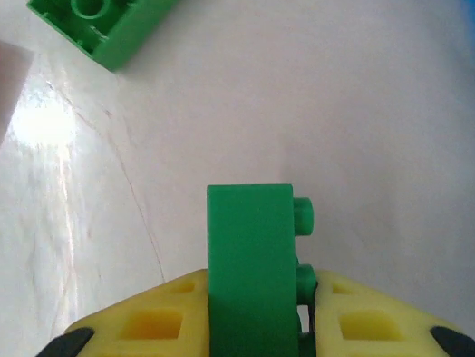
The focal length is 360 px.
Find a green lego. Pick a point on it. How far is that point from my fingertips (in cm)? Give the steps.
Where the fingertips would meet: at (261, 291), depth ≈ 9.3 cm
Green lego: at (251, 273), depth ≈ 7.5 cm
Ahead = object depth - fingertip depth = 7.5 - 9.3 = -1.8 cm
Right of the fingertips ≈ -0.2 cm
Down from the fingertips ≈ -1.0 cm
Distance = √(ahead² + right² + down²) = √((-1.8)² + (-0.2)² + (-1.0)²) = 2.1 cm
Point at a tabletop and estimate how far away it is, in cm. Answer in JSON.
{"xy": [333, 74], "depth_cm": 14.6}
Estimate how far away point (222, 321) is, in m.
0.066
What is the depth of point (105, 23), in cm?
12.9
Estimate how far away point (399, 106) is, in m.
0.145
